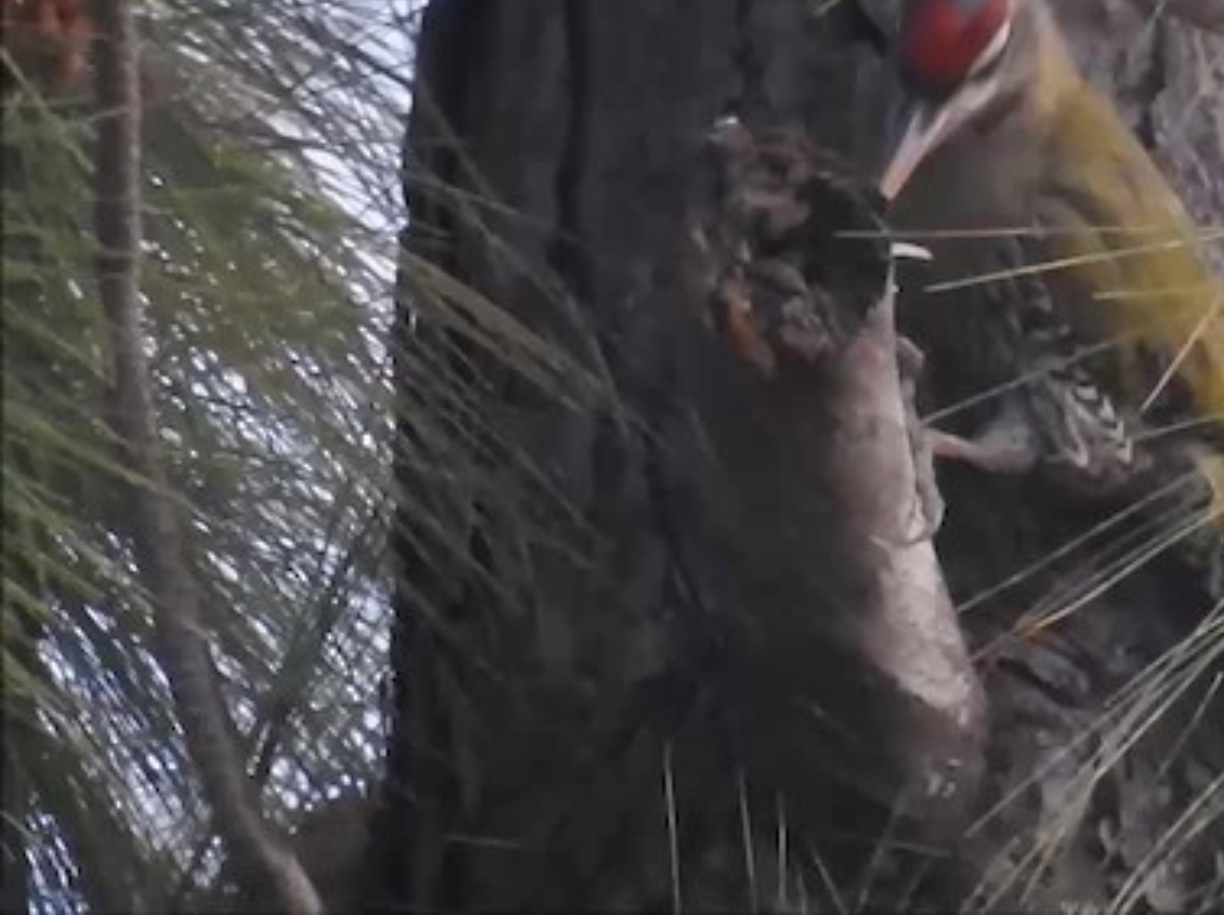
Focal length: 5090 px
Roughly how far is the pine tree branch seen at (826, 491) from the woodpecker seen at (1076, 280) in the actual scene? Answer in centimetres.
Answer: 29.9 centimetres.
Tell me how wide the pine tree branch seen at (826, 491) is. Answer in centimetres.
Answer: 6.6 centimetres.
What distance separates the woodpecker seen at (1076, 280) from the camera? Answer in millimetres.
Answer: 1768 millimetres.
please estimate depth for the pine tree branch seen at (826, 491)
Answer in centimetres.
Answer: 148.6 centimetres.
